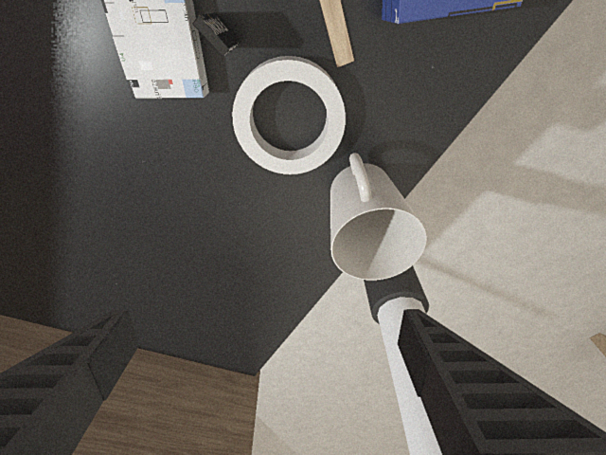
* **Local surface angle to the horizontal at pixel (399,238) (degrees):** 86
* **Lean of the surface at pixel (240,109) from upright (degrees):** 90
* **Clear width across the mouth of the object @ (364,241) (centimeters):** 8.5
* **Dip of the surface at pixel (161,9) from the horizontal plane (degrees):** 0
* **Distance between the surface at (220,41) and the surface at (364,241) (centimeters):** 23.8
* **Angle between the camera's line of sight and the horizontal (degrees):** 53
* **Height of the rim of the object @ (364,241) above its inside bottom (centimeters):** 10.2
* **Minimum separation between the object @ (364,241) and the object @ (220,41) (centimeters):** 13.4
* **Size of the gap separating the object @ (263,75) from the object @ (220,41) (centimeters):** 2.3
